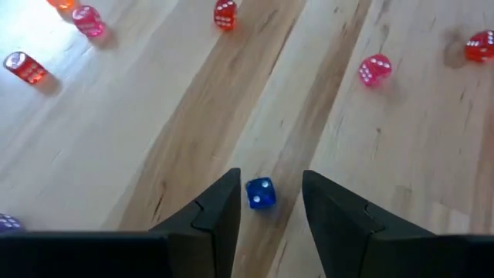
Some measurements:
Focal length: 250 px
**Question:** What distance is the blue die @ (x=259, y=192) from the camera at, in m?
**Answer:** 0.125

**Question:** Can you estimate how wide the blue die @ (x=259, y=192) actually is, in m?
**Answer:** 0.014

